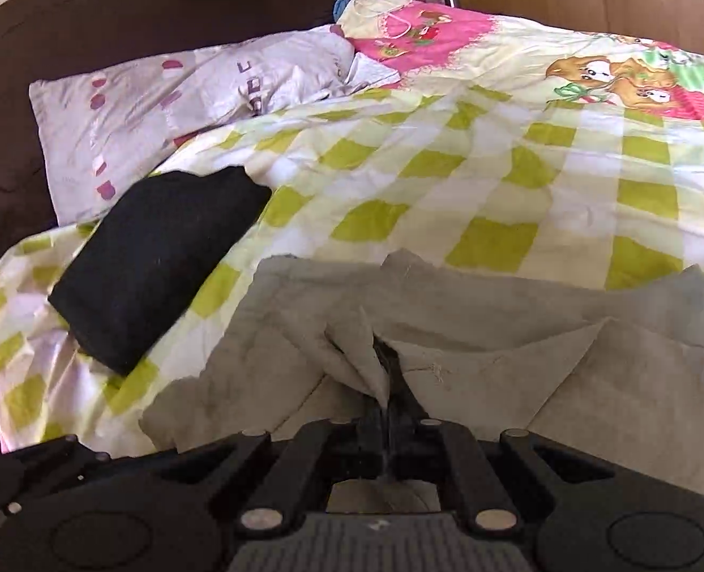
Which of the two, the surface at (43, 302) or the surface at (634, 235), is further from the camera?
the surface at (43, 302)
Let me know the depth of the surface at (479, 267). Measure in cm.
25.3 centimeters
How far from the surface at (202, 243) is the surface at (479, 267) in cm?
25.2 centimeters
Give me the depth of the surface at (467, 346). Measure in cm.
17.2 centimeters
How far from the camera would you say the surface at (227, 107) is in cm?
60.1 centimeters
